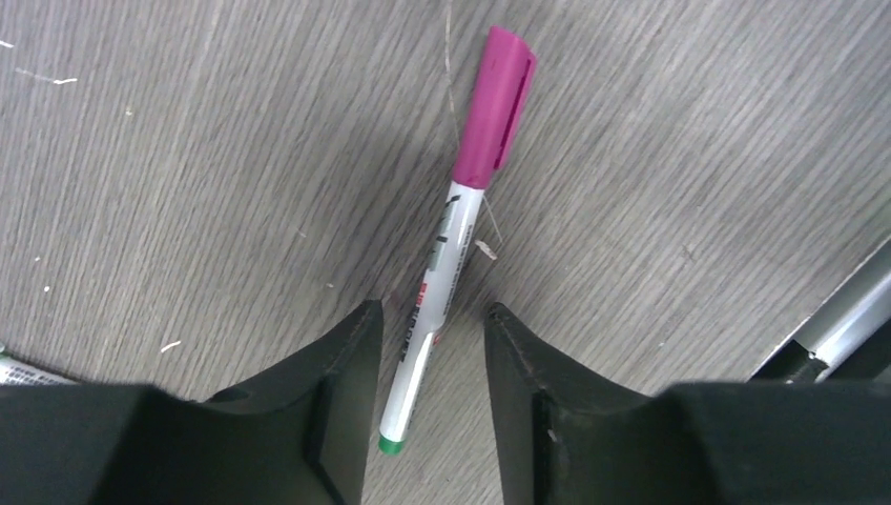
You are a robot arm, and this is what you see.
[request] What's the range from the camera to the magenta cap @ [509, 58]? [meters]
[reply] Looks like 0.118 m.
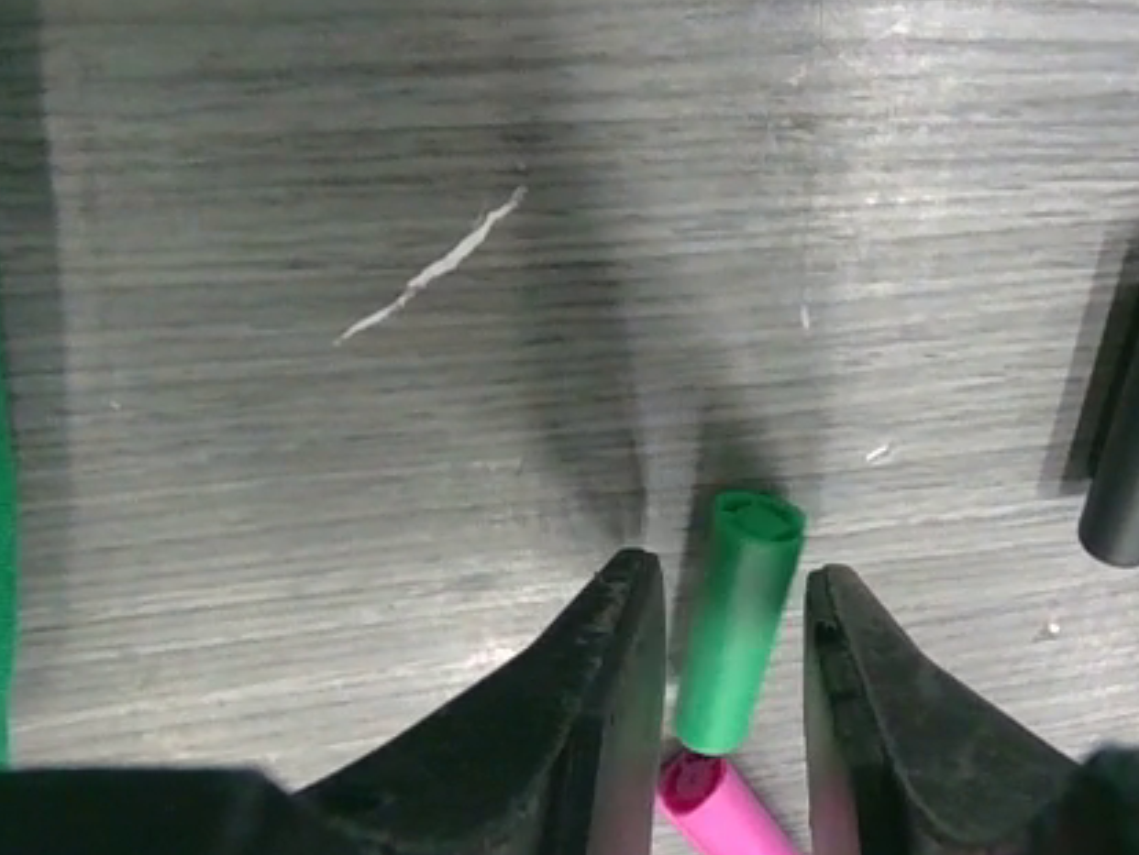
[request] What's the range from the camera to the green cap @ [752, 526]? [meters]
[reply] Looks like 0.146 m.
